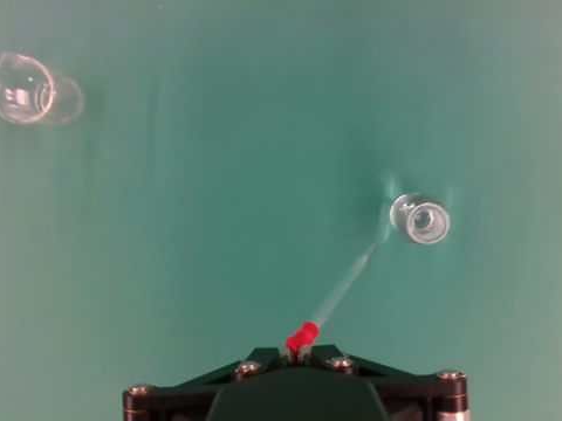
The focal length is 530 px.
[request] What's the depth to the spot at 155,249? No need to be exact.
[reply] 56 centimetres.
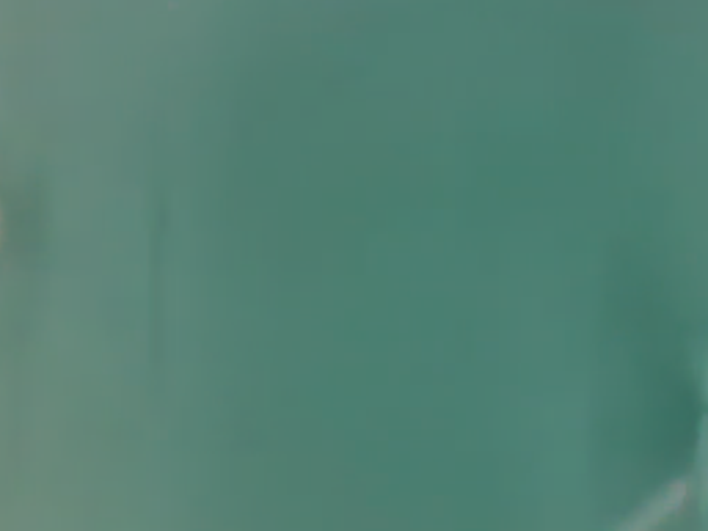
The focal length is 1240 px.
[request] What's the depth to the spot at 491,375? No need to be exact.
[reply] 54 centimetres.
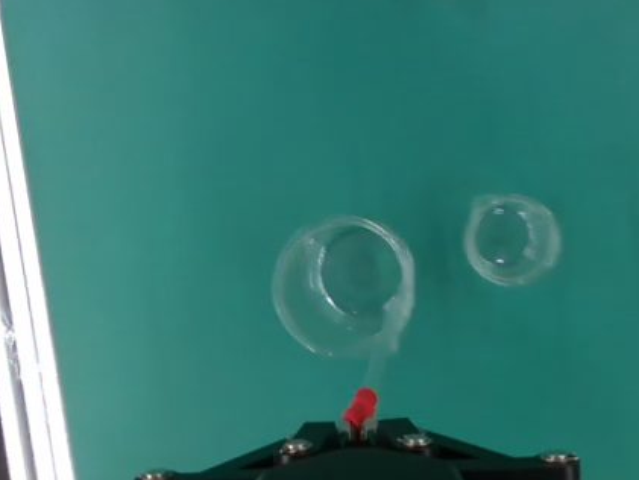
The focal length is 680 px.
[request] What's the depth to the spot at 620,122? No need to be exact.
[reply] 49 centimetres.
